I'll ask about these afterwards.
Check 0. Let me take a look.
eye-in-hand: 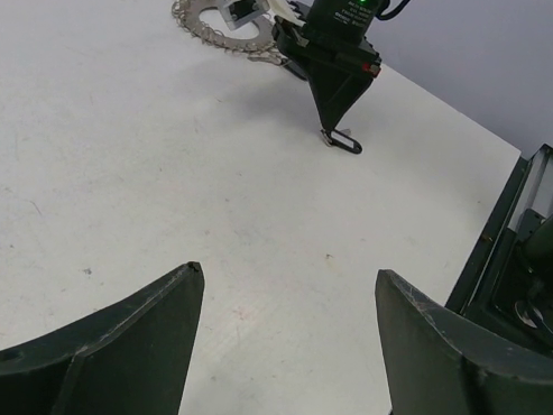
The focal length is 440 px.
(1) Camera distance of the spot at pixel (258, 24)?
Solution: 651 mm
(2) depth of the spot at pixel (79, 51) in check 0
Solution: 482 mm
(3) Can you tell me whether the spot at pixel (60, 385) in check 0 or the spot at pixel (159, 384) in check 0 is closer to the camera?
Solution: The spot at pixel (60, 385) in check 0
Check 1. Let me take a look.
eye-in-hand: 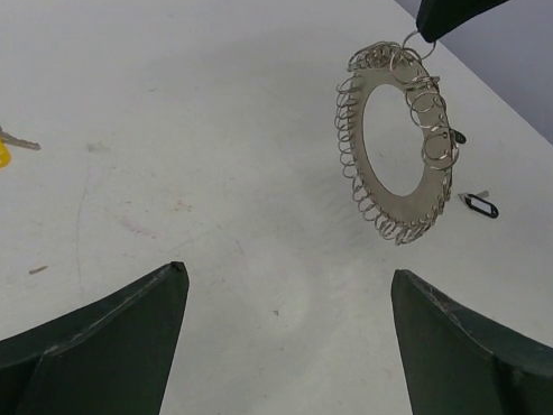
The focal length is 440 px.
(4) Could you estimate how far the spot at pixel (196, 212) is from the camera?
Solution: 406 mm
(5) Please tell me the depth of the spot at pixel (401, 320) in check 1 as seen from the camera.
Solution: 131 mm
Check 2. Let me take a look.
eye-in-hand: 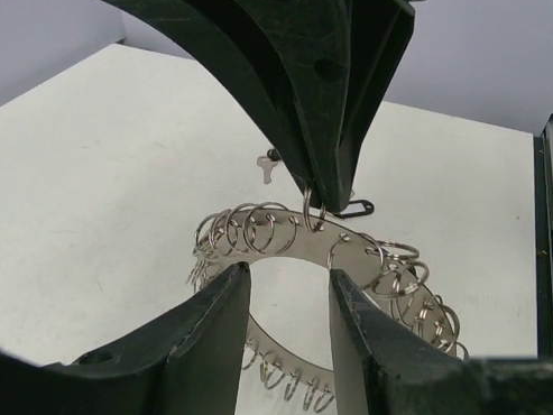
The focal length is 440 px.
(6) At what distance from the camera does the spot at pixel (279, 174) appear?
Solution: 524 mm
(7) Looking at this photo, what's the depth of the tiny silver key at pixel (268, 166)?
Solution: 534 mm
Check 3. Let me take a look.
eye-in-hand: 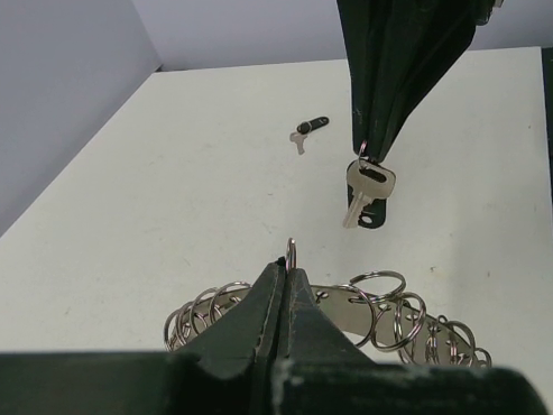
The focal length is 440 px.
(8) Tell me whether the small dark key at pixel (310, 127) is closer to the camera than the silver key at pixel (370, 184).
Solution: No
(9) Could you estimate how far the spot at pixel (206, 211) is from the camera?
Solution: 565 mm
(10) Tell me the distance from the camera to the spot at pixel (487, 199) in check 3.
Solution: 457 mm
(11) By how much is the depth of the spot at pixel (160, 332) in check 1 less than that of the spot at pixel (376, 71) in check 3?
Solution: 69 mm
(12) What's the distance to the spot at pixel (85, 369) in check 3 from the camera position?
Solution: 34 mm
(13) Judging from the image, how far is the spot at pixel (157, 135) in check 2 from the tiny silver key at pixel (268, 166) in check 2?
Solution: 159 mm
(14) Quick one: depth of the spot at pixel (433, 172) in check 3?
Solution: 506 mm
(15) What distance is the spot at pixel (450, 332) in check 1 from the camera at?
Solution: 88 mm
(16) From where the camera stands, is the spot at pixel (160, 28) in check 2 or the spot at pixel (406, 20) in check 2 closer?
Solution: The spot at pixel (160, 28) in check 2
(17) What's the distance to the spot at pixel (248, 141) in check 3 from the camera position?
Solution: 650 mm
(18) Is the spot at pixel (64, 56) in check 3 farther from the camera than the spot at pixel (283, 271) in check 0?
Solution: Yes
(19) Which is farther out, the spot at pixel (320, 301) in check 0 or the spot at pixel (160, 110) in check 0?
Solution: The spot at pixel (160, 110) in check 0
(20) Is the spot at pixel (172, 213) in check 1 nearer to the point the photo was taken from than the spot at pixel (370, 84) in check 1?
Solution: No
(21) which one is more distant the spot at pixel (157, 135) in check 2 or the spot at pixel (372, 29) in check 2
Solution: The spot at pixel (157, 135) in check 2
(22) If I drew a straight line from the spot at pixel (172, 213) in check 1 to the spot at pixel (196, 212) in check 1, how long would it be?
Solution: 22 mm
